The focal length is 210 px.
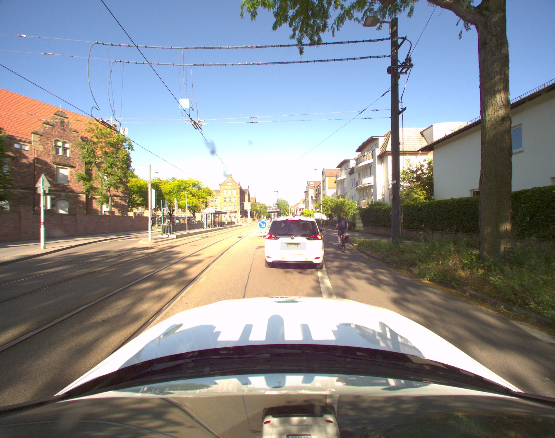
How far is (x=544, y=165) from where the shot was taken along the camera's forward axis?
32.8 ft

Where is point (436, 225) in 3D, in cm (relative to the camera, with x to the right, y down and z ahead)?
(787, 41, 1056)

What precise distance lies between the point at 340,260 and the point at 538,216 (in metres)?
6.02

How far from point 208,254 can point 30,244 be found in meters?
13.9

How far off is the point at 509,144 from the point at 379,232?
12.4m

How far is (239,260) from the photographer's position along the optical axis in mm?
7640

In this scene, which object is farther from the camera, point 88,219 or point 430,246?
point 88,219

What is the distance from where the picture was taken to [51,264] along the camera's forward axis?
25.1 feet

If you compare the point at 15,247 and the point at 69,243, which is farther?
the point at 69,243

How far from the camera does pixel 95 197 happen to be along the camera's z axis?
3440 cm

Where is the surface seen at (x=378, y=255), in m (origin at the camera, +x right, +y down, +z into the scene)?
(3.67, 1.39, 7.82)

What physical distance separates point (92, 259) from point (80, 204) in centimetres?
3328

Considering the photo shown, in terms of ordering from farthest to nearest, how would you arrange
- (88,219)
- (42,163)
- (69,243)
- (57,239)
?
(42,163) → (88,219) → (57,239) → (69,243)

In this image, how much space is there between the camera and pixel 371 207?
17.5 meters

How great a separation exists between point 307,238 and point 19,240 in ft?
70.9

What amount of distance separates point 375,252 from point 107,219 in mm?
29087

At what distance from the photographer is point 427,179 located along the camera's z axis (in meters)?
17.5

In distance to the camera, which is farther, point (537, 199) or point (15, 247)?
point (15, 247)

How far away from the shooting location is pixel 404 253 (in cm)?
660

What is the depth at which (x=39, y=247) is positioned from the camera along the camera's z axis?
11993mm

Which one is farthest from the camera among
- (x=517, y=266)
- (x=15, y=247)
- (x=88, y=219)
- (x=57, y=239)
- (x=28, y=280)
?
(x=88, y=219)

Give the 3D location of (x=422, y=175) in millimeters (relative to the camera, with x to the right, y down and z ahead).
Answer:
(13147, -3947, 19377)

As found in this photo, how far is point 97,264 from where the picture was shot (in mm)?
7642
